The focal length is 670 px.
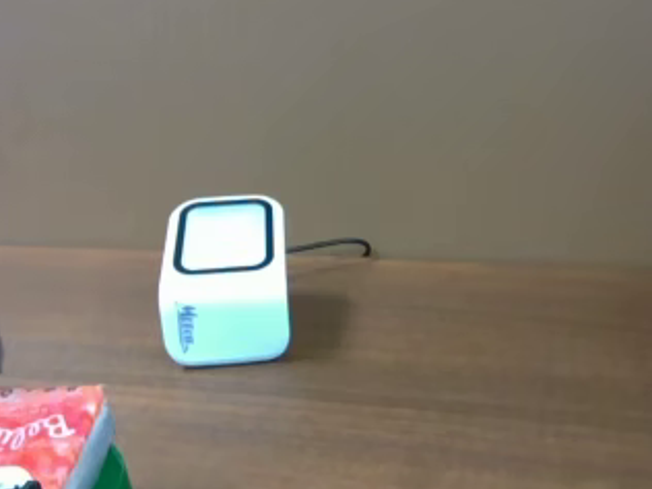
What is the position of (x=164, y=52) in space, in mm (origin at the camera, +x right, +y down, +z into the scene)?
(-143, -170, 615)

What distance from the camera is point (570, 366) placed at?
45.2cm

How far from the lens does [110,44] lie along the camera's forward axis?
0.624 metres

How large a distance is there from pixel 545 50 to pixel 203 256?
0.318 meters

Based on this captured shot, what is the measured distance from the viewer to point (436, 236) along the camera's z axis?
62.5 centimetres

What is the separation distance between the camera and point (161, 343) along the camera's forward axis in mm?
522

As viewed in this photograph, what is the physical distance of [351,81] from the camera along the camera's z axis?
58.6 centimetres

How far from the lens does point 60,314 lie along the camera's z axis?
22.78 inches

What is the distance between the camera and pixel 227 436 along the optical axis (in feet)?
1.348

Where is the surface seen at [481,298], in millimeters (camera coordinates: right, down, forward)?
(132, 45, 556)

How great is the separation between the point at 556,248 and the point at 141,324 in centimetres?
36.9

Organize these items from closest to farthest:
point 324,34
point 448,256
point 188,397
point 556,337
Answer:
point 188,397 < point 556,337 < point 324,34 < point 448,256

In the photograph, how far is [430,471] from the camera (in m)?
0.367

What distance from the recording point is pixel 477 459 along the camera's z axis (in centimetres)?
37.3

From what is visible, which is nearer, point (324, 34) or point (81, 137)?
point (324, 34)

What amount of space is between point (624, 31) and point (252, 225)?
32.9 cm

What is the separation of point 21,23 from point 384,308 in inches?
16.56

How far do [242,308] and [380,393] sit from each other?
11.2cm

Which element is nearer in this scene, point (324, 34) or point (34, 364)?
point (34, 364)

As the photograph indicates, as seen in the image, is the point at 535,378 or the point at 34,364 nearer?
the point at 535,378

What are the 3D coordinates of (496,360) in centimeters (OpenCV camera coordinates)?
(12.2, 8.3, 46.7)

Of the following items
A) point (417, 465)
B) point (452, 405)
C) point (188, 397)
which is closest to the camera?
point (417, 465)

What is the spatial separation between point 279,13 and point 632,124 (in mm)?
310
